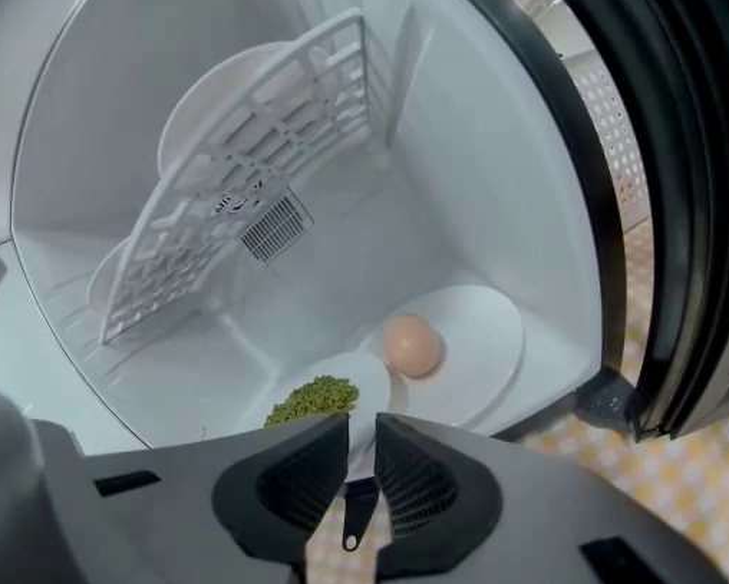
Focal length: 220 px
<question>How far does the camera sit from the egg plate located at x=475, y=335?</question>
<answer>approx. 5.5in</answer>
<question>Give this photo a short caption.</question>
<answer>Gripper reaching into a white compartment with food on plates</answer>
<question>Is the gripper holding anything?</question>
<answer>No, its jaws are slightly apart with nothing held between them.</answer>
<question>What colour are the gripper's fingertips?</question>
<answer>Black</answer>
